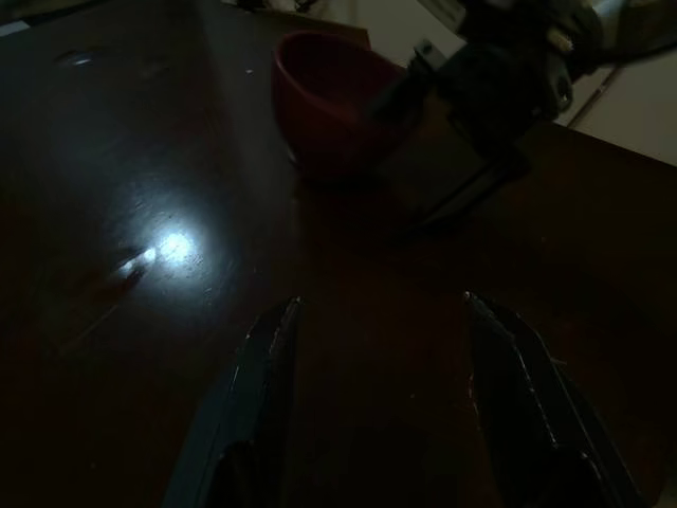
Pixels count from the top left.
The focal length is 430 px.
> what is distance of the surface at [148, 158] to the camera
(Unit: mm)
I'd estimate 307 mm.
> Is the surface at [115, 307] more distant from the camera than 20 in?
Nope.
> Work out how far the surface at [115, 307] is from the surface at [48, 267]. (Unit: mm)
Around 50 mm, point to point.
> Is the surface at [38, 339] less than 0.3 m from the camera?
Yep.
